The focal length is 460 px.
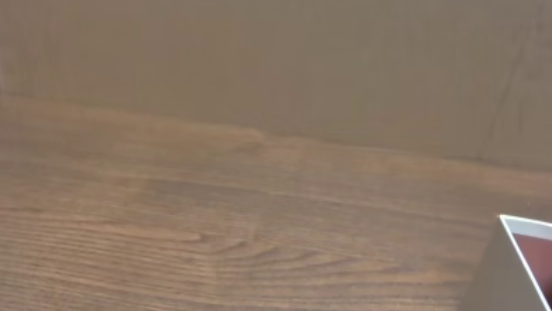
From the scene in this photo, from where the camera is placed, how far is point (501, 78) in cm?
57.0

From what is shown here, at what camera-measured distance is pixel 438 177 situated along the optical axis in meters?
0.560

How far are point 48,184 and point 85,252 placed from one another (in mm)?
118

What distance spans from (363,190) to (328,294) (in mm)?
182

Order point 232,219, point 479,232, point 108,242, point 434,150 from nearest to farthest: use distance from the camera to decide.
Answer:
point 108,242 < point 232,219 < point 479,232 < point 434,150

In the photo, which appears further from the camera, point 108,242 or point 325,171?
point 325,171

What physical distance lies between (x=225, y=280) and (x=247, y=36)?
327mm

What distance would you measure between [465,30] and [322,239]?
0.313 meters

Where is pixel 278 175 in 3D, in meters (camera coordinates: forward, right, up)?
(0.516, 0.003, -0.024)

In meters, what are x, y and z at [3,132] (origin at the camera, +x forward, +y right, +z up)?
(0.531, -0.321, 0.027)

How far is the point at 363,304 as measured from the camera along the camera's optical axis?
1.145 feet

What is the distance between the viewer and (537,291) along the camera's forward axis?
0.245 meters

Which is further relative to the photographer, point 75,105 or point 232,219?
point 75,105

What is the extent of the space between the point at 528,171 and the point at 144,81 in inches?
20.43

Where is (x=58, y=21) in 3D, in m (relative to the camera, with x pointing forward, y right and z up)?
(0.583, -0.276, 0.169)

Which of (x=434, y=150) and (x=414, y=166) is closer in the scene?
(x=414, y=166)

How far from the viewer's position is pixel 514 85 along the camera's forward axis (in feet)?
1.879

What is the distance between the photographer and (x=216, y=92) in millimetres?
607

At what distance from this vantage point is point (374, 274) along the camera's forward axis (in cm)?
38.2

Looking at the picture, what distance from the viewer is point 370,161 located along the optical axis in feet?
1.897

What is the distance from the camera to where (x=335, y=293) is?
0.356 meters

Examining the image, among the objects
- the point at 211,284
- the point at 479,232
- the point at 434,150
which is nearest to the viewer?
the point at 211,284

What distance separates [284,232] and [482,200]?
250mm
